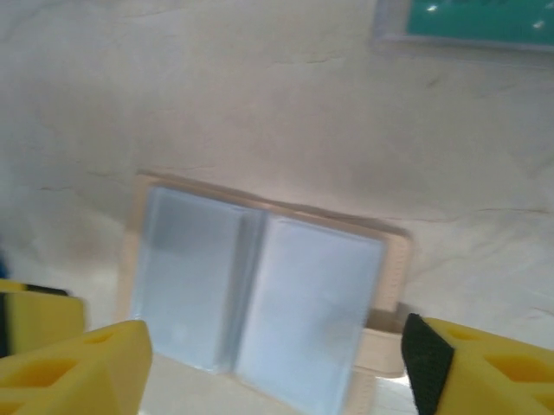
I'm trying to tell which is farther from the camera, the point at [92, 198] or the point at [364, 17].
A) the point at [364, 17]
B) the point at [92, 198]
Answer:
B
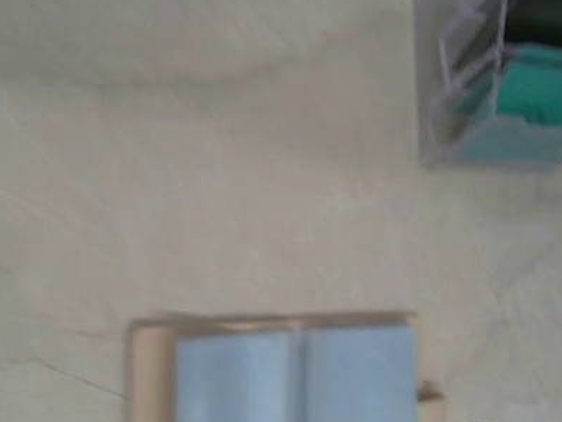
I'm trying to tell which is farther from the camera, the point at [87, 302] or the point at [469, 144].
A) the point at [469, 144]
B) the point at [87, 302]
Answer:
A
